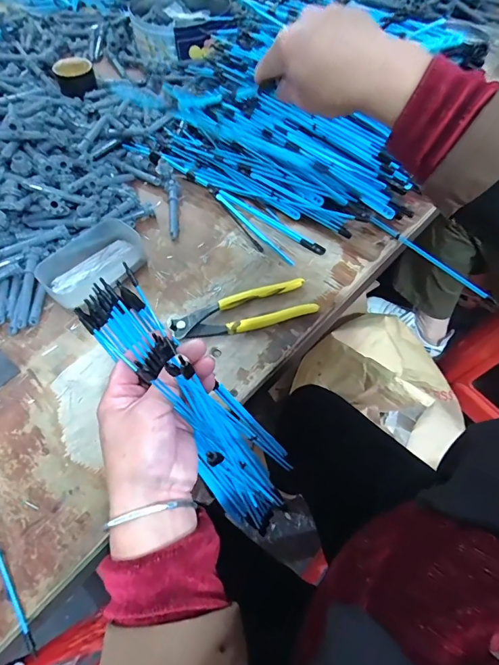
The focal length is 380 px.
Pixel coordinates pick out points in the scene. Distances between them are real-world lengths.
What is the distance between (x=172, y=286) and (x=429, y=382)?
79.9 cm

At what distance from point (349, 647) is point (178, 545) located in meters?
0.108

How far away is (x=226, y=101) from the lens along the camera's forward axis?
0.532m

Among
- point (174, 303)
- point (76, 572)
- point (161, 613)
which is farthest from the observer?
point (174, 303)

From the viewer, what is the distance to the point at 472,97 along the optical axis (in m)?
0.247

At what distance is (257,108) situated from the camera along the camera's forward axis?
0.515 m

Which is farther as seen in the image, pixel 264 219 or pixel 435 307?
pixel 435 307

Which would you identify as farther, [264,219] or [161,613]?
[264,219]

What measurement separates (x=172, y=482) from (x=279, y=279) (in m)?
0.286

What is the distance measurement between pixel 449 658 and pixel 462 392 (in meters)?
1.028

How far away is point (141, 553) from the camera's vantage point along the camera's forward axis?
0.770ft

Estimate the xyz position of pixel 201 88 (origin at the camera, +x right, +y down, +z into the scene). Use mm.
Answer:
(-87, -437, 689)

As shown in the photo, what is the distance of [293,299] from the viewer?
454 mm

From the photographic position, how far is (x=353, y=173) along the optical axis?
48.6 cm

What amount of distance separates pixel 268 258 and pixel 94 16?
79.3 cm

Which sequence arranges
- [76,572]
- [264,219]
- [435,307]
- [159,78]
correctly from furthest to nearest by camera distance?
[435,307] > [159,78] > [264,219] > [76,572]

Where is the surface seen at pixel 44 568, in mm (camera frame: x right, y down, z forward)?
(-165, 190, 309)

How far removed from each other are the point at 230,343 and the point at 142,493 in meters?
0.205

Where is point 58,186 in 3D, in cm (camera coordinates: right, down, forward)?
(-24.0, -18.4, 48.3)

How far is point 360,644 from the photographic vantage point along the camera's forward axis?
0.628 ft

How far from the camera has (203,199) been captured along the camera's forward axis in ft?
1.803

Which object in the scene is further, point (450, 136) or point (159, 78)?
point (159, 78)

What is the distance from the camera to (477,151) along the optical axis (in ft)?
0.842
